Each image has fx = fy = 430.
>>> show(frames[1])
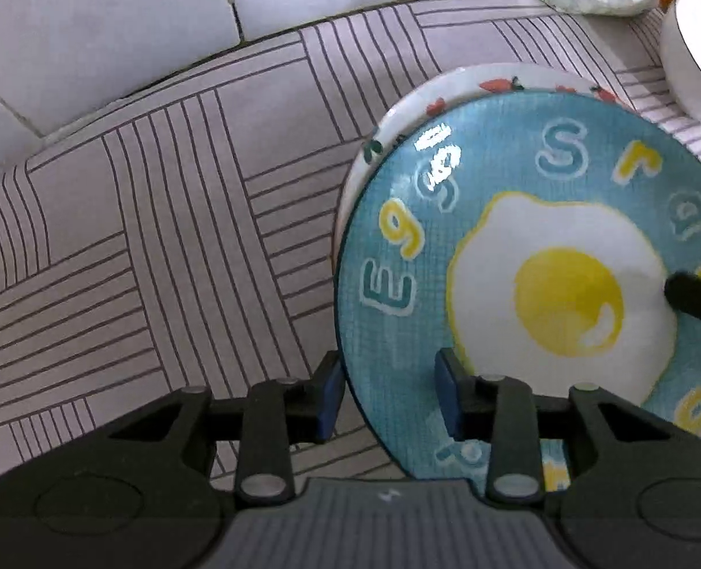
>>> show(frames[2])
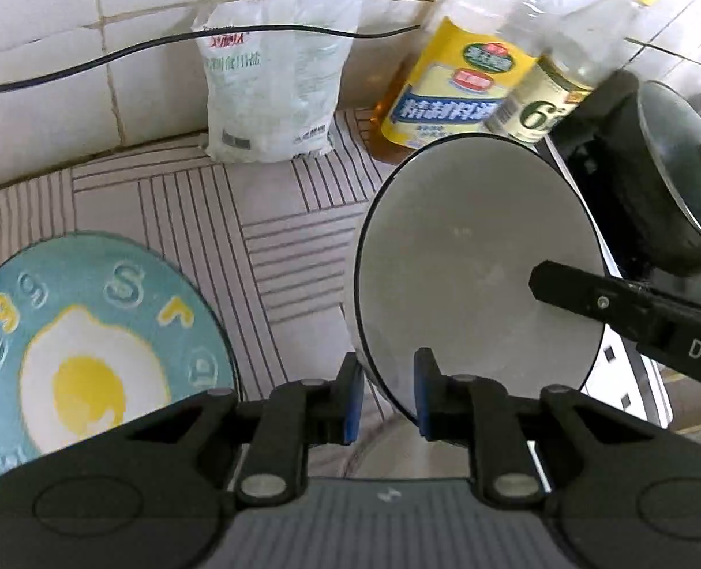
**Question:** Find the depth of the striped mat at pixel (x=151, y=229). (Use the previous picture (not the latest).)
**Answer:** 21.2 centimeters.

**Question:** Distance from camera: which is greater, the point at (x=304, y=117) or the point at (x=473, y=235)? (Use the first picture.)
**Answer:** The point at (x=304, y=117).

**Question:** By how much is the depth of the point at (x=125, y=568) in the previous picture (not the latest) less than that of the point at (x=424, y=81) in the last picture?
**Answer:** 23.2 centimeters.

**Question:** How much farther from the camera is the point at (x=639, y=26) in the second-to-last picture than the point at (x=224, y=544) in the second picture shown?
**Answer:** 19.5 centimeters.

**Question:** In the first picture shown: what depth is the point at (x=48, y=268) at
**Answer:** 20.7 centimeters.

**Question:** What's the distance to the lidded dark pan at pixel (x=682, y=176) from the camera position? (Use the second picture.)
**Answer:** 36.2 centimeters.

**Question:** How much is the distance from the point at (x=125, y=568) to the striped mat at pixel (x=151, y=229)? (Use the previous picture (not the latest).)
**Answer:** 19.8 centimeters.

